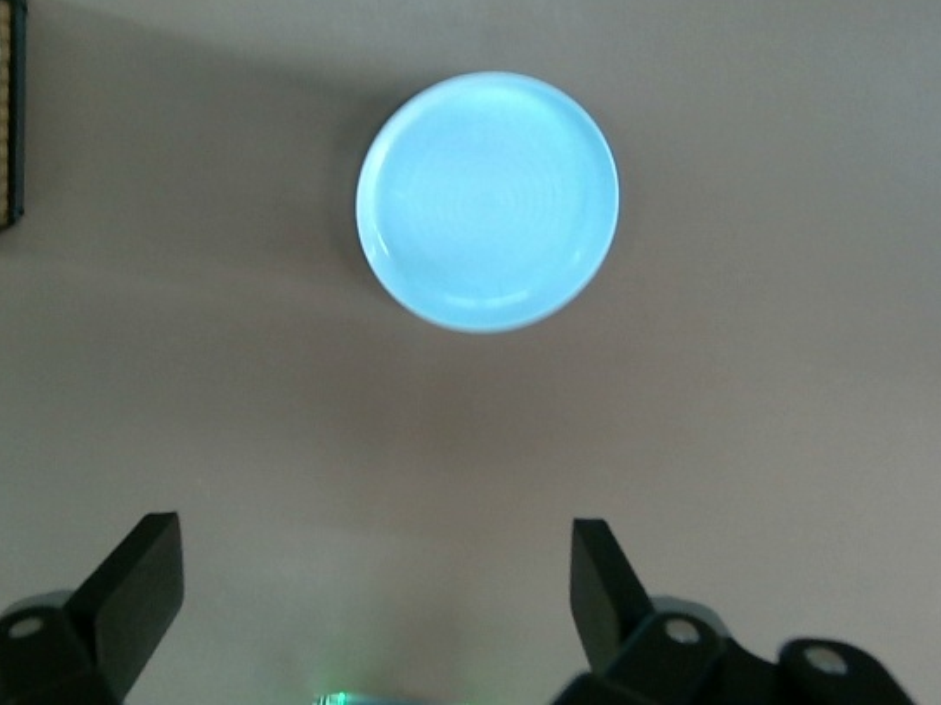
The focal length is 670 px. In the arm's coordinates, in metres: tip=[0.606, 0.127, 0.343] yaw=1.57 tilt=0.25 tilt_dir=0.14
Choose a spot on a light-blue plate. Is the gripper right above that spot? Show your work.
Light-blue plate: pixel (489, 184)
Spot straight below the gripper: (388, 206)
Gap right in the picture ≈ 0.072 m
Gap up in the picture ≈ 0.014 m
Picture right, in the arm's axes = (cos(yaw), sin(yaw)) = (cos(1.57), sin(1.57)) = (0.001, 1.000)
Picture up, in the arm's axes = (-sin(yaw), cos(yaw)) = (-1.000, 0.001)
Move = gap right × picture right + gap up × picture up = 0.072 × (0.001, 1.000) + 0.014 × (-1.000, 0.001) = (-0.014, 0.072) m
New position = tip + move = (0.606, 0.127) + (-0.014, 0.072) = (0.592, 0.199) m
Length of the move = √((-0.014)² + 0.072²) = 0.073 m
Lined up (within 0.02 m)? 0.073 ≥ 0.02, so no
